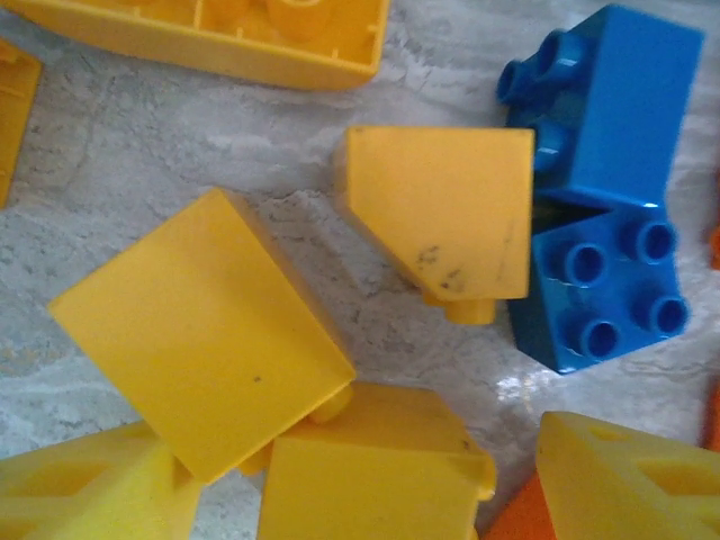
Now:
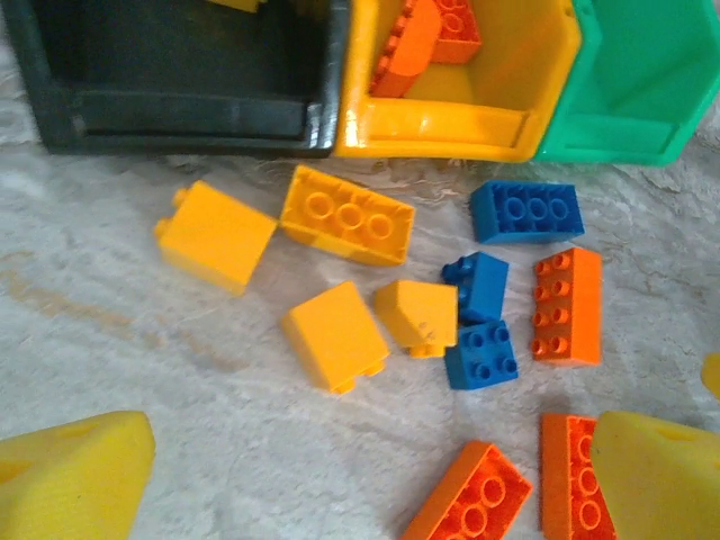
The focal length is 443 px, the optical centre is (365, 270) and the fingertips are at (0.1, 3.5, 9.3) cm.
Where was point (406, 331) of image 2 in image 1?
[397, 258]
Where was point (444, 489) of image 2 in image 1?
out of view
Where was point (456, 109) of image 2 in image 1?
out of view
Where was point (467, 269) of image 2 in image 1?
[568, 69]
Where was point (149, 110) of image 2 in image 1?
out of view
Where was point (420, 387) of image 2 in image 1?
[450, 353]
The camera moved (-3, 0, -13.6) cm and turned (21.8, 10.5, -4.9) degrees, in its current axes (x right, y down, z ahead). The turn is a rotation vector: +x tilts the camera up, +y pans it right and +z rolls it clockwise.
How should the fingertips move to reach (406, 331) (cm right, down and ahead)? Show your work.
Same point in image 1: (397, 258)
Lens distortion: small
Without the rotation = (397, 258) rotated by (-21.8, -10.5, 4.9) degrees = (307, 433)
Parallax in y = 433 - 331 = 102 px
Pixels from centre = 433 - 270 = 163 px
Depth = (focal length * move down - pixels from centre * move ahead) / parallax = (443 * 0 - 163 * (-13.6)) / 102 = (0 - (-2216.8)) / 102 = 2216.8 / 102 = 21.7 cm
Right of the camera = (x - centre x) * depth / focal length = (406 - 365) * 21.7 / 443 = 2.0 cm
Down from the camera = (y - centre y) * depth / focal length = (331 - 270) * 21.7 / 443 = 3.0 cm
From the fingertips = (right, down, depth) - fingertips = (2.0, 3.0, 21.7) - (0.1, 3.5, 9.3) = (1.9, -0.5, 12.4) cm
Between the fingers? no
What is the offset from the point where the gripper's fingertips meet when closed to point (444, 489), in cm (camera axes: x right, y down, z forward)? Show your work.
Same point in image 1: out of view, so can't triangulate
Depth by eye ~ 21.1 cm
Right of the camera = (x - centre x) * depth / focal length = (444 - 365) * 21.1 / 443 = 3.8 cm
Down from the camera = (y - centre y) * depth / focal length = (489 - 270) * 21.1 / 443 = 10.4 cm
From the fingertips = (right, down, depth) - fingertips = (3.8, 10.4, 21.1) - (0.1, 3.5, 9.3) = (3.7, 6.9, 11.8) cm
Between the fingers? no
